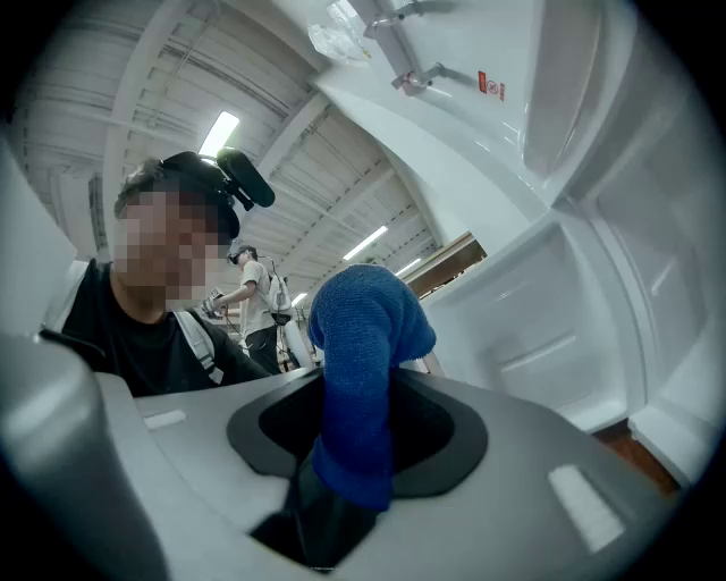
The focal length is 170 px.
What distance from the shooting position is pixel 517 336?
8.76 inches

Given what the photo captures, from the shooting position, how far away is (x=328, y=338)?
0.09 metres

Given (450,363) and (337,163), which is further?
(337,163)

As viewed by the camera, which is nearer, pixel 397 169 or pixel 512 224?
pixel 512 224

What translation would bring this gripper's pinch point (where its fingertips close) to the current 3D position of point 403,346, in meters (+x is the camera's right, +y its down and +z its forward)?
(0.033, -0.017, -0.007)

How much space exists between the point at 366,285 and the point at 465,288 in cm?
23.6

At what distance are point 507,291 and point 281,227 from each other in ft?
11.44

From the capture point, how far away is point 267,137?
160.3 centimetres

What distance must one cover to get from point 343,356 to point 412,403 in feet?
0.14

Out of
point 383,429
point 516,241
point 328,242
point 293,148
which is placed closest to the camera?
point 383,429

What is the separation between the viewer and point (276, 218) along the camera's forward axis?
280.0cm

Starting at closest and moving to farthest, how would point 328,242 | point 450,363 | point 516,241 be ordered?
point 516,241
point 450,363
point 328,242

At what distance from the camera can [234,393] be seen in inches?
2.40

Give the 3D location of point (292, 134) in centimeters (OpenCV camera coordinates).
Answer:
(-76.6, -170.2, 148.3)

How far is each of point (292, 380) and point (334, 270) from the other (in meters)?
5.00

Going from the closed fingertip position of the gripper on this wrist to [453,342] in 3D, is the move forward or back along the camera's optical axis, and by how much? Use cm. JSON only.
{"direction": "forward", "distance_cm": 18.0}

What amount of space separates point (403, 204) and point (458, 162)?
3.75 metres

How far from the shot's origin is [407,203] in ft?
12.29

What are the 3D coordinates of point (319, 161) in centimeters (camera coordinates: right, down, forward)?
(-62.7, -189.4, 224.8)

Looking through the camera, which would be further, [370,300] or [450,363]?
[450,363]

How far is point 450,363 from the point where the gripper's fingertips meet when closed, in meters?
0.27

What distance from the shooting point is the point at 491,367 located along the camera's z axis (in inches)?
9.83

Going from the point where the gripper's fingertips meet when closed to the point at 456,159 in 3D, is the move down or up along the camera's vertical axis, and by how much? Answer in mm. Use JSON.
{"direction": "up", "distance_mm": 425}

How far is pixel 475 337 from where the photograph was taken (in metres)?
0.27

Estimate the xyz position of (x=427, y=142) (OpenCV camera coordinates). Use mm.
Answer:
(235, -511, 484)

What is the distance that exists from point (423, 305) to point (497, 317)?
13.0 cm

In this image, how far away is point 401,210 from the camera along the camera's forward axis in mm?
3880
